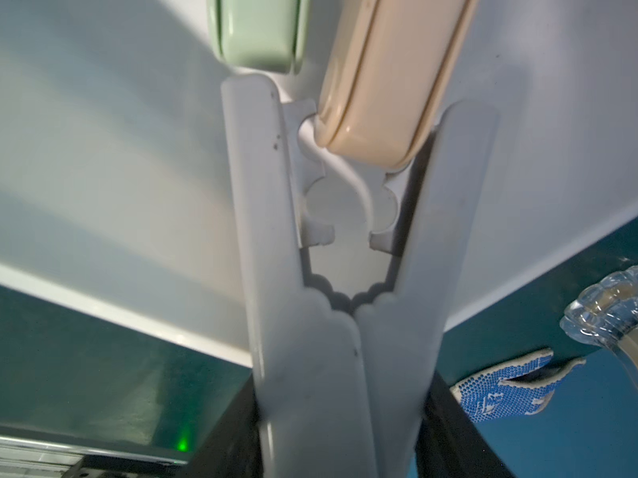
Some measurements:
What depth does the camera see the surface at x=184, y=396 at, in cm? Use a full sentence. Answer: Along the camera's viewing axis, the surface at x=184, y=396 is 24.1 cm out.
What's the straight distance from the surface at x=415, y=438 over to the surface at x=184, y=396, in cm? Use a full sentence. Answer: A straight line from the surface at x=415, y=438 to the surface at x=184, y=396 would be 23.4 cm long.
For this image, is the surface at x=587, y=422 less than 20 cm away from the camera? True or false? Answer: False.
